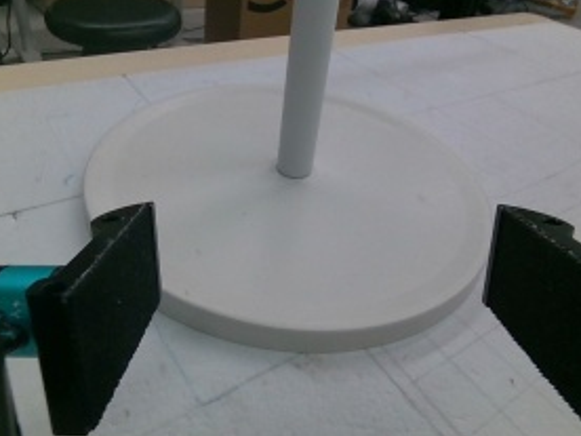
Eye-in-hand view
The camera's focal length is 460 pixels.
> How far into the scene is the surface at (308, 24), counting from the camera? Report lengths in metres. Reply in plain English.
The surface at (308, 24) lies at roughly 0.192 metres from the camera.
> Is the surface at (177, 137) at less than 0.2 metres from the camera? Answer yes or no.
no
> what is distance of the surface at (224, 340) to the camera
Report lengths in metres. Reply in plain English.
The camera is separated from the surface at (224, 340) by 0.171 metres.
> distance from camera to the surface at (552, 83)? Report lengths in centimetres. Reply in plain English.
The distance from the camera to the surface at (552, 83) is 45.4 centimetres.
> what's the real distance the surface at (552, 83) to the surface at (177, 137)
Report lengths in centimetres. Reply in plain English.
In the real scene, the surface at (552, 83) and the surface at (177, 137) are separated by 38.8 centimetres, point to point.
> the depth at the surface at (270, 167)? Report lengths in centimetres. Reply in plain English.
The surface at (270, 167) is at a depth of 24.6 centimetres.
